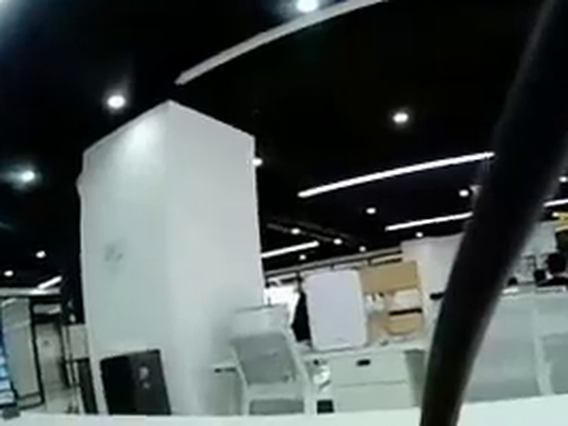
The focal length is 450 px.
Between the spot at (209,337) and the spot at (360,369), which is nearer the lens?
the spot at (360,369)

Is distance camera to the spot at (186,173) smaller than 6 m?
yes

From this vantage point, how far off is the spot at (403,380)?
approximately 1.97 m

